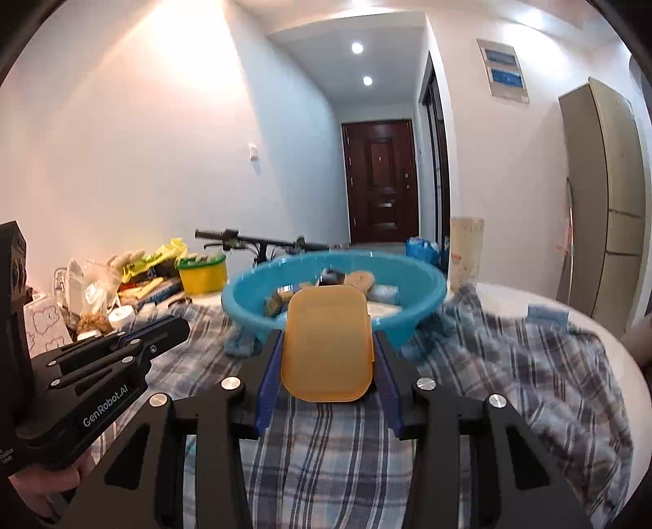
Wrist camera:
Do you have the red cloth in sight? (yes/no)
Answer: no
Find a plaid cloth and give the pixel.
Answer: [326, 456]
